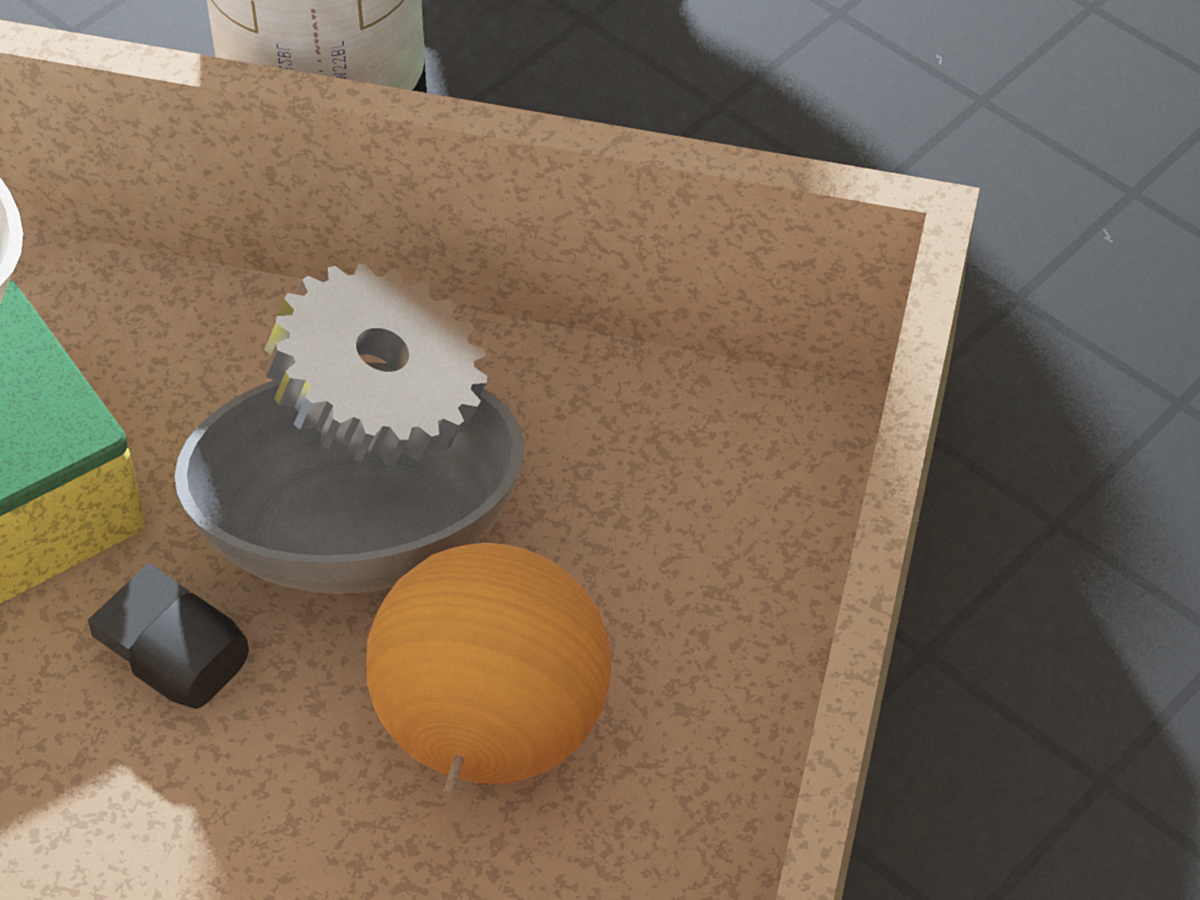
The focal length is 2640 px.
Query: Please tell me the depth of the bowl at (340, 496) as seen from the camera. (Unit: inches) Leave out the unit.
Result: 27.9
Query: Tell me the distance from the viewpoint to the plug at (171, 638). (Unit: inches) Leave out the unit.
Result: 26.2
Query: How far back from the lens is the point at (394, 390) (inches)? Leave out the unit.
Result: 26.9
